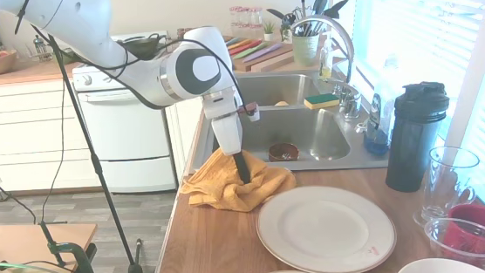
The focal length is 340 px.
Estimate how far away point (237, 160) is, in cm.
77.7
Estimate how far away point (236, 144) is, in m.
0.679
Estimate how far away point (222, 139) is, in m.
0.682
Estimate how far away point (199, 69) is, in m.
0.634
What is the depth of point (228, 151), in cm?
68.7
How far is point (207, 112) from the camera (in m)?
0.682
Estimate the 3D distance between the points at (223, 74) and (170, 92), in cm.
12.3
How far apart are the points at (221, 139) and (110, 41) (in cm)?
27.6
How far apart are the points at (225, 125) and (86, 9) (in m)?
0.315
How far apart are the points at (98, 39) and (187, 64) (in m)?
0.162
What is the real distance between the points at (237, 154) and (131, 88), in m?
0.271
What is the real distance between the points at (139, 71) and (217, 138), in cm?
20.9
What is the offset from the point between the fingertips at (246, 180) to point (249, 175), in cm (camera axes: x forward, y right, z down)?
-1.5, 0.4, -1.1
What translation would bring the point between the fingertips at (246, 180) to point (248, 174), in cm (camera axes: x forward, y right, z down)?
-1.6, 0.2, -1.3
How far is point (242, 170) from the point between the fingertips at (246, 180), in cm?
3.3
